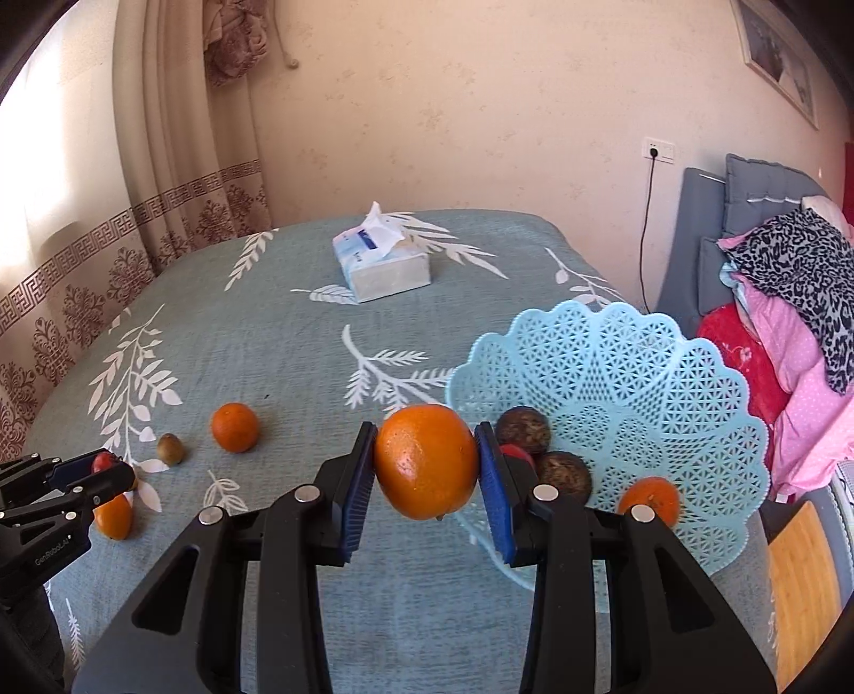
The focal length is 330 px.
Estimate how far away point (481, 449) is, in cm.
10.5
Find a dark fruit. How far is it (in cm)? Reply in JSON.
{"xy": [523, 427], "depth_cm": 19.2}
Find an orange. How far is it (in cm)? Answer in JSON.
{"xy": [425, 451], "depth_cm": 9.9}
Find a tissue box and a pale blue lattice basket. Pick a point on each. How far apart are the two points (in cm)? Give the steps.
Tissue box: pixel (404, 270), depth ≈ 36.0 cm
Pale blue lattice basket: pixel (635, 399), depth ≈ 21.5 cm
Difference in the image plane ≈ 22.5 cm
Depth difference = 36.0 - 21.5 = 14.5 cm
Straight-line distance = √(difference in the image plane² + depth difference²) = √(22.5² + 14.5²) = 26.8 cm
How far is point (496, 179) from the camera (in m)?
1.025
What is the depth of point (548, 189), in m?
1.040
